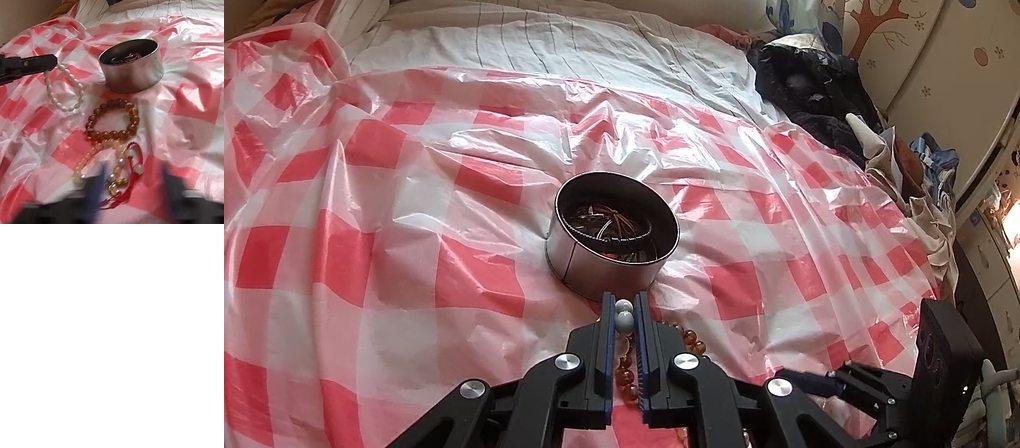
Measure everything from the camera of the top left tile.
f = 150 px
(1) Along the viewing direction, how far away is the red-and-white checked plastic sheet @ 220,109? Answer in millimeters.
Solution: Looking through the camera, the red-and-white checked plastic sheet @ 220,109 is about 134 mm away.
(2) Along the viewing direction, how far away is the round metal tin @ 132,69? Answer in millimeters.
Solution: Looking through the camera, the round metal tin @ 132,69 is about 202 mm away.
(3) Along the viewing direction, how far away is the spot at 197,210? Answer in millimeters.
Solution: Looking through the camera, the spot at 197,210 is about 55 mm away.
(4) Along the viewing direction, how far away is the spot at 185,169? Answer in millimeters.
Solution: Looking through the camera, the spot at 185,169 is about 116 mm away.
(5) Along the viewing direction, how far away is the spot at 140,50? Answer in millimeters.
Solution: Looking through the camera, the spot at 140,50 is about 256 mm away.
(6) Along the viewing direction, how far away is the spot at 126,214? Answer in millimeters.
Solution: Looking through the camera, the spot at 126,214 is about 101 mm away.
